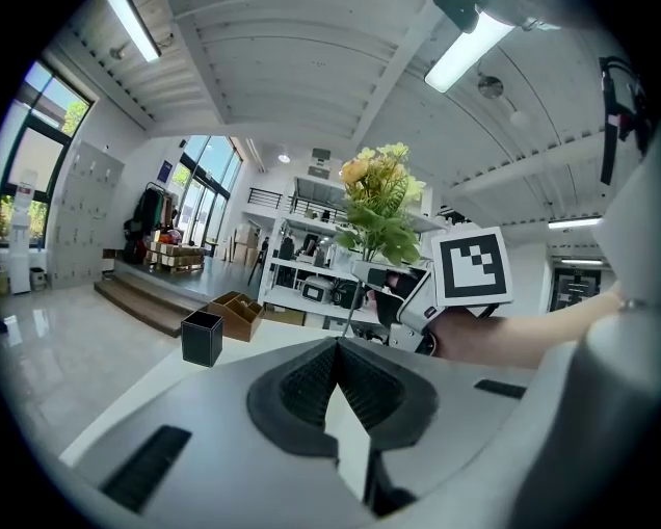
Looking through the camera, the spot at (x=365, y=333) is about one hundred ninety-two centimetres away.
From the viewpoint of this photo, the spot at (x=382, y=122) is one hundred forty-two centimetres away.
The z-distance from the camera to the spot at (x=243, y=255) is four hundred ninety-three centimetres.
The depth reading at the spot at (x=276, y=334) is sixty centimetres.
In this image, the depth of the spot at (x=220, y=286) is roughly two hundred twenty-eight centimetres.
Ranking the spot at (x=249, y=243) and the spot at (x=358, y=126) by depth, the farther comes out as the spot at (x=249, y=243).
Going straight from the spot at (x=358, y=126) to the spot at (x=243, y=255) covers four hundred ninety-three centimetres.
